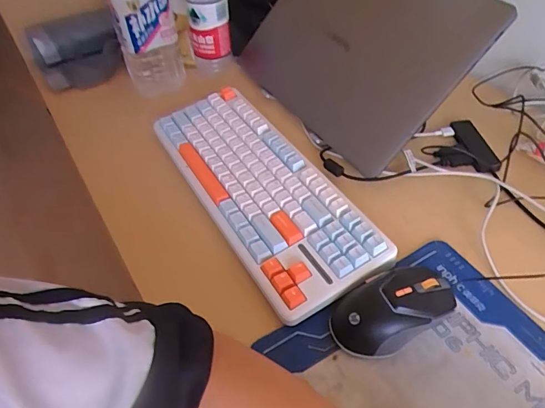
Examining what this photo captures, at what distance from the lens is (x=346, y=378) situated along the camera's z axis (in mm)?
367

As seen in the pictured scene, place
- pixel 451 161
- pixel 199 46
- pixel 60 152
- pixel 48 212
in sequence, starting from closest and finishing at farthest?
pixel 451 161, pixel 199 46, pixel 60 152, pixel 48 212

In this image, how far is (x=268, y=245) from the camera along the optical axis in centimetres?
43.5

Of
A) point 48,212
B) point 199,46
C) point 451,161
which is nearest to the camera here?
point 451,161

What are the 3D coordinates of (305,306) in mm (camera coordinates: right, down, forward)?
(31, 97, 393)

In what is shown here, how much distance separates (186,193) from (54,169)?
2.637 ft

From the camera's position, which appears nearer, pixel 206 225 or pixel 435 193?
pixel 435 193

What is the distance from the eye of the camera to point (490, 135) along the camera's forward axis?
0.602 meters

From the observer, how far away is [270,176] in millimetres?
497

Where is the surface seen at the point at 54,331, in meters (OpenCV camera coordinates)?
(-0.135, 0.079, 0.259)

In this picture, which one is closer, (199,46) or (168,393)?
(168,393)

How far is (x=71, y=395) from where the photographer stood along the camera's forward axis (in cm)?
24.7

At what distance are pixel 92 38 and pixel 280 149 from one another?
503 mm

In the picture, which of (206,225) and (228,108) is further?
(206,225)

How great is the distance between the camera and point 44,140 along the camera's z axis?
4.370 feet

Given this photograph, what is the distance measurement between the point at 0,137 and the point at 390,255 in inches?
55.83

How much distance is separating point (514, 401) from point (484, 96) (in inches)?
17.15

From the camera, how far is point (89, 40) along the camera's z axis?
0.810m

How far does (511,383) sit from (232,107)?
18.21 inches

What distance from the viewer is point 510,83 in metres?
0.636

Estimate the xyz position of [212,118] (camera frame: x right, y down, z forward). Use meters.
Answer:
(-0.085, -0.120, 0.589)

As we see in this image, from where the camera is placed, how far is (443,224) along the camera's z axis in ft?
1.582

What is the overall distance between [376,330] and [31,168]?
4.612 ft
